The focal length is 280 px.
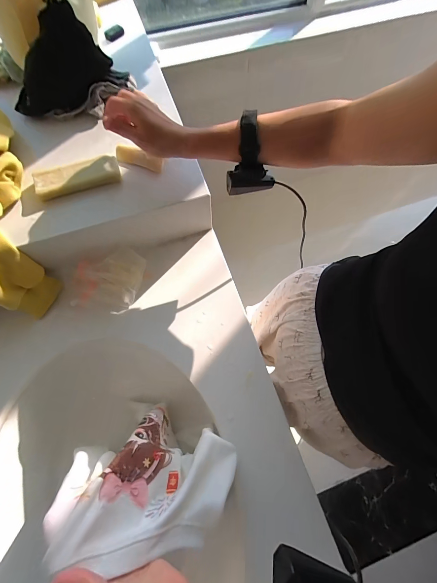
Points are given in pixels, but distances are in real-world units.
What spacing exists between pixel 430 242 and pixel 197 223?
35.9cm

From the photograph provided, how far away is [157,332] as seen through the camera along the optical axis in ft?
1.565

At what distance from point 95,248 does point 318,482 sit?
46.30 inches

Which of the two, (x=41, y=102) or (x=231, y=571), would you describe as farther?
(x=41, y=102)

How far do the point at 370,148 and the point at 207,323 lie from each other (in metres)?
0.327

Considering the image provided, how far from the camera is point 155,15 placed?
905mm

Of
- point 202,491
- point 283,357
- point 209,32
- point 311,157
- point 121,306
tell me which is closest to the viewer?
point 202,491

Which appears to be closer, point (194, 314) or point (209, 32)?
point (194, 314)

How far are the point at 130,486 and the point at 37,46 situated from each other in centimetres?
64.7

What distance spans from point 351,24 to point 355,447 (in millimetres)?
1334

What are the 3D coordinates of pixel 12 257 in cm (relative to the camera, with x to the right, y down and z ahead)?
(-31.4, -5.1, 42.2)

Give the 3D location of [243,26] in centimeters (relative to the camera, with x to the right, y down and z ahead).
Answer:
(8.7, -92.6, 97.0)

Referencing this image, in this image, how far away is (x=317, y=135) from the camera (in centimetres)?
34.8

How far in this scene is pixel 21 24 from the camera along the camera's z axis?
0.447 m

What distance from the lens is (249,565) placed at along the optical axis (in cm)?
35.1

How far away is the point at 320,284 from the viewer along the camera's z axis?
415 millimetres

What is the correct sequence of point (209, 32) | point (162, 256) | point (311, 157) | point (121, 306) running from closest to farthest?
point (311, 157) → point (121, 306) → point (162, 256) → point (209, 32)

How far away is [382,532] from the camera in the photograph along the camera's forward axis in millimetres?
1037

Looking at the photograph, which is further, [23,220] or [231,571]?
[23,220]

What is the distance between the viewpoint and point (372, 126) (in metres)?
0.271

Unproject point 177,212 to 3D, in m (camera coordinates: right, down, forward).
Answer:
(-0.068, -0.132, 0.467)

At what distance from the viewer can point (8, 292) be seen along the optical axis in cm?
43.1

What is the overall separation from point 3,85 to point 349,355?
2.557ft
